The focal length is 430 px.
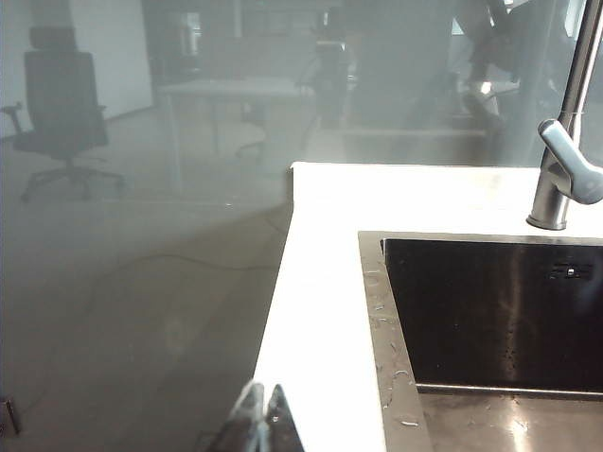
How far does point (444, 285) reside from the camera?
52.0cm

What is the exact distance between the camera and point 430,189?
2.058 ft

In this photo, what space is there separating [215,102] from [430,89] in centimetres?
30.0

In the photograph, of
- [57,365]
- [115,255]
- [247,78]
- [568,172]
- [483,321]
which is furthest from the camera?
[57,365]

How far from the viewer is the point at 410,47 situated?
57.4 cm

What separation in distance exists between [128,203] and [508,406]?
0.60m

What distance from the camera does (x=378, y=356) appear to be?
298 mm

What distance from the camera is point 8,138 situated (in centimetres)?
64.0

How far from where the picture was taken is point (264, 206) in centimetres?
66.0

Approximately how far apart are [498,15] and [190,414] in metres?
0.82

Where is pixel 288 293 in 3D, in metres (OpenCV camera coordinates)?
(-0.012, 0.061, 0.385)

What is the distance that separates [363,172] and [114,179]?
0.37 meters

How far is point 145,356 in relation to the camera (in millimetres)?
770

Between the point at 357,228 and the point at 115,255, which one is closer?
the point at 357,228

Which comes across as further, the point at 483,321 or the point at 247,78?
the point at 247,78

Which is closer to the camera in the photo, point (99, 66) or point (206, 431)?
point (99, 66)

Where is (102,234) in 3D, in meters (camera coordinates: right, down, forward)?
(-0.314, 0.013, 0.689)

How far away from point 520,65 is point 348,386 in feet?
1.67

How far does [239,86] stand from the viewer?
60.1 cm

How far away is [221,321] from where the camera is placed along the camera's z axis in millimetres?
736

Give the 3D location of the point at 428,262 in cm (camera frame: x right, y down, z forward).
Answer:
(15.1, 4.3, 51.0)

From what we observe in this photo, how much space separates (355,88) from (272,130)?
5.14 inches

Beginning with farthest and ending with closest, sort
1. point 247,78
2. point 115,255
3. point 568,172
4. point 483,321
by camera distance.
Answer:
1. point 115,255
2. point 247,78
3. point 483,321
4. point 568,172
